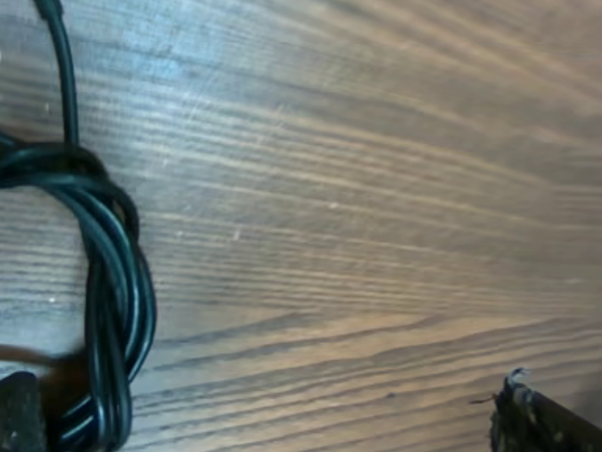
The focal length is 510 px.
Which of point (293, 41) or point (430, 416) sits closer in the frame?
point (293, 41)

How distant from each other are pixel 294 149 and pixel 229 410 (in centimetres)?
11.0

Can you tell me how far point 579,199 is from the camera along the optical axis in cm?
27.1

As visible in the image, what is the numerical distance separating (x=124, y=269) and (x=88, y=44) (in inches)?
2.90

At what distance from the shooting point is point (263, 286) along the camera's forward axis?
0.668 ft

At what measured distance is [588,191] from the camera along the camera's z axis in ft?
0.896

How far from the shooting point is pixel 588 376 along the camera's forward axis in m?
0.305

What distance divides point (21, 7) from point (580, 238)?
0.277 m

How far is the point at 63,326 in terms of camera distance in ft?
0.570

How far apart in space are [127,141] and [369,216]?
10.3 centimetres

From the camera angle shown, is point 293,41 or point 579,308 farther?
point 579,308

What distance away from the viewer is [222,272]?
7.69 inches

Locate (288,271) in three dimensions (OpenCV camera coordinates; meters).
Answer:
(-0.005, 0.018, 0.207)

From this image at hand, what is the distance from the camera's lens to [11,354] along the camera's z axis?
0.552ft

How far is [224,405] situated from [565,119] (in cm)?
21.1

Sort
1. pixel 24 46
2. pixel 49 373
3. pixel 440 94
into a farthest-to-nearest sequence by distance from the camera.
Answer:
pixel 440 94
pixel 49 373
pixel 24 46

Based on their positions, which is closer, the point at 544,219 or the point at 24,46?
the point at 24,46

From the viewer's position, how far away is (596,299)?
29.4 centimetres

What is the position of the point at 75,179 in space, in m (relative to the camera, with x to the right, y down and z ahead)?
(-0.067, -0.014, 0.148)

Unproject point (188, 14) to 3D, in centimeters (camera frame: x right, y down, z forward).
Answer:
(-3.9, -7.2, 17.1)

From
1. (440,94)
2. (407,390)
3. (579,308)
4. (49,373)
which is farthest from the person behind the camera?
(579,308)

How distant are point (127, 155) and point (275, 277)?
75 millimetres

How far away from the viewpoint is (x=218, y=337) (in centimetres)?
20.0
